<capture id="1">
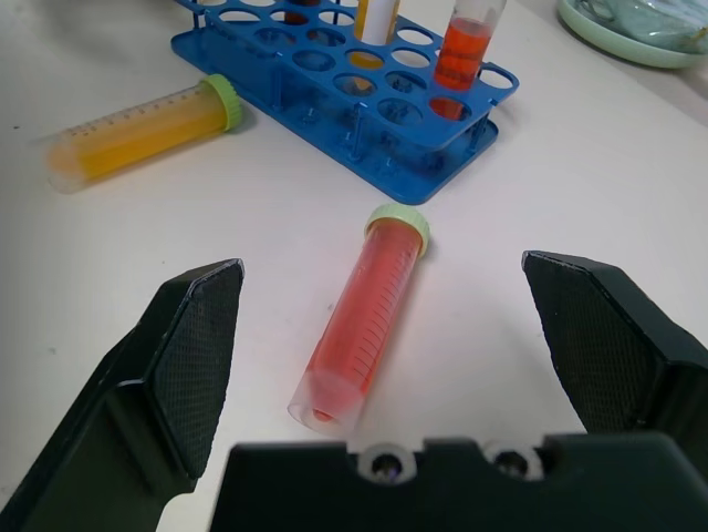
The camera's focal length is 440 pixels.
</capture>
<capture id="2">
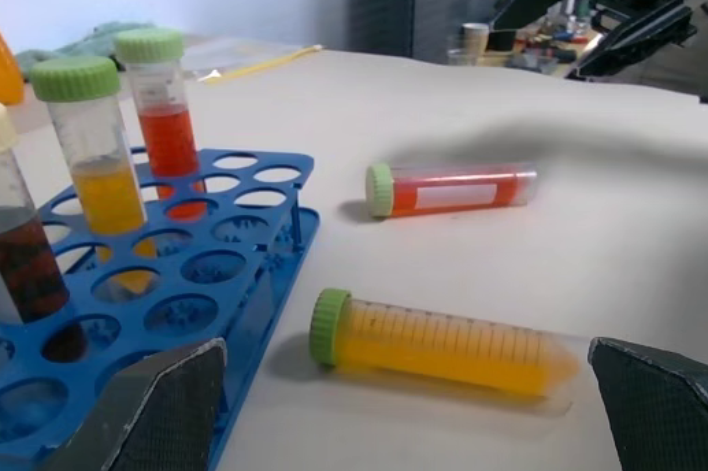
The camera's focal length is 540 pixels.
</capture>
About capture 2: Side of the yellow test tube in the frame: right.
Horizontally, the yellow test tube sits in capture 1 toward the left.
